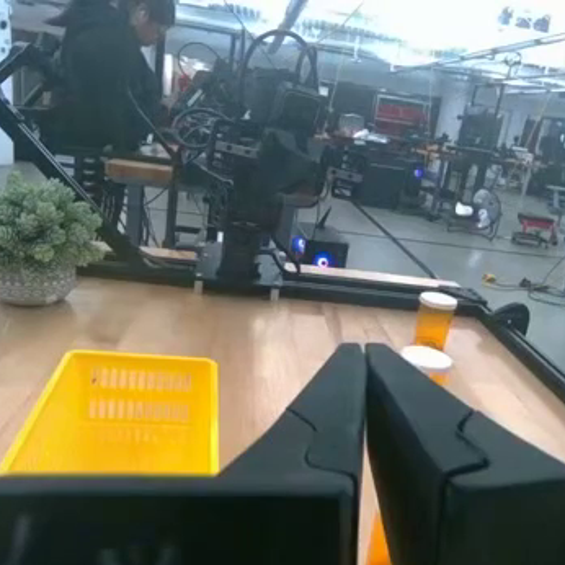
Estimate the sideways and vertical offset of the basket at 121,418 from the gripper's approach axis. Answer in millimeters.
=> The gripper should go 156 millimeters to the left and 180 millimeters down.
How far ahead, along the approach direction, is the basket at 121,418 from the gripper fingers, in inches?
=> Roughly 9.9 inches ahead of the tips.
